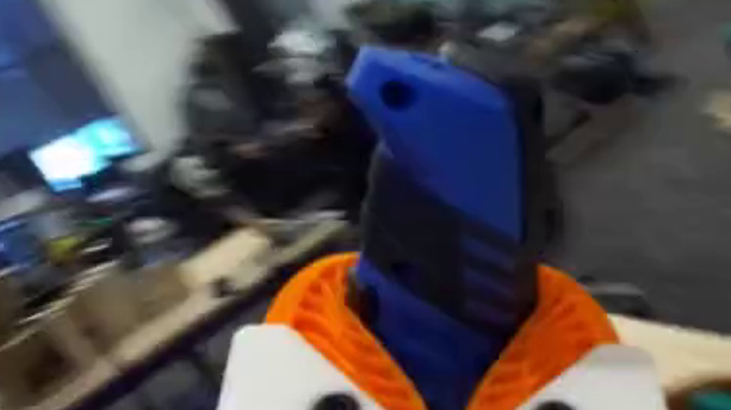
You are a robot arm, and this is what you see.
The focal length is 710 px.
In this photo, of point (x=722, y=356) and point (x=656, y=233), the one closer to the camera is point (x=722, y=356).
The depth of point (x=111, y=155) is 6.0 m.
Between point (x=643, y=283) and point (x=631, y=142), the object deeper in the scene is point (x=631, y=142).
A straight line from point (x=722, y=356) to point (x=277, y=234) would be 2.0 m long.
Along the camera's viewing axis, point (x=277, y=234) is 2.5 m out.
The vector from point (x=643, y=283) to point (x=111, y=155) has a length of 4.7 m.
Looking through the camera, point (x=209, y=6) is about 6.6 m away.
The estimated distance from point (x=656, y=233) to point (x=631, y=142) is 1.3 m.
